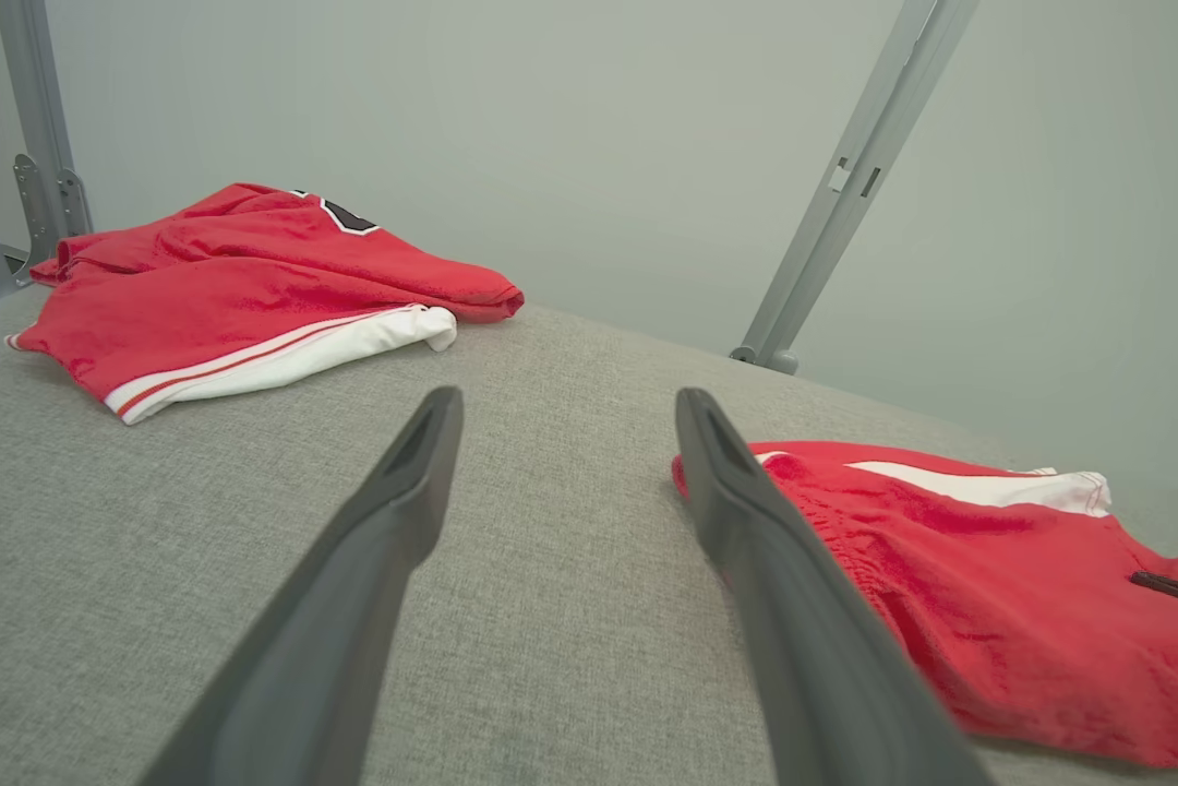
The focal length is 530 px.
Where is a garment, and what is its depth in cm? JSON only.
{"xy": [211, 304], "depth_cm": 27.2}
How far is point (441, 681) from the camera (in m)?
0.171
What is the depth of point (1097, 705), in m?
0.167
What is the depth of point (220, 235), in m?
0.303
